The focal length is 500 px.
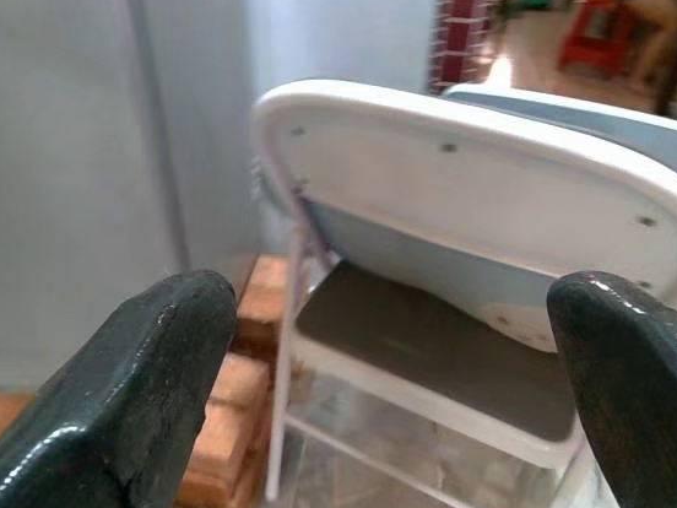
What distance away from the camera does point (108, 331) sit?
0.229 ft

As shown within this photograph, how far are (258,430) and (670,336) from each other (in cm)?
83.1

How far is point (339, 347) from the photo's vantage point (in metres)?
0.662

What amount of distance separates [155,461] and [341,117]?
36.6cm

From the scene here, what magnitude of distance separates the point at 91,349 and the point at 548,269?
1.466ft

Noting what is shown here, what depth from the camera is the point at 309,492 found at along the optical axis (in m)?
0.895

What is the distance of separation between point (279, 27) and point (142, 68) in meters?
0.455

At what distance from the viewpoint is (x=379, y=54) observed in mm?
873

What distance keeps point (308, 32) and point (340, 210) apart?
463 millimetres

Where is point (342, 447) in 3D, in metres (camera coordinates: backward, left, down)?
(-0.879, -0.008, 0.341)

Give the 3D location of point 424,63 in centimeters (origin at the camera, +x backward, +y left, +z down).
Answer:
(-86.5, -15.1, -33.1)

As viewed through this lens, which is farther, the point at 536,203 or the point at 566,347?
the point at 536,203

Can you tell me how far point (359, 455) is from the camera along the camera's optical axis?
0.915 metres

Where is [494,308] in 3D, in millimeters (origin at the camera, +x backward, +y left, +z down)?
(-590, -186, 65)

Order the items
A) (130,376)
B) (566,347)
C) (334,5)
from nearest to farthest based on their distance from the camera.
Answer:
(130,376) → (566,347) → (334,5)

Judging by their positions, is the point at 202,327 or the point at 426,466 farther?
the point at 426,466

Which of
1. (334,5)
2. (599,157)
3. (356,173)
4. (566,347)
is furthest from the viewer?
(334,5)

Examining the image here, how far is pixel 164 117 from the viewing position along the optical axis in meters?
0.520

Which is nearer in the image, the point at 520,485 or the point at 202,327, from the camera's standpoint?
the point at 202,327

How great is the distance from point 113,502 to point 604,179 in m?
0.358

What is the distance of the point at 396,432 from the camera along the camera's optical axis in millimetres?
1003

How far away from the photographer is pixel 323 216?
0.615m

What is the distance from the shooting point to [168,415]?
0.234 feet
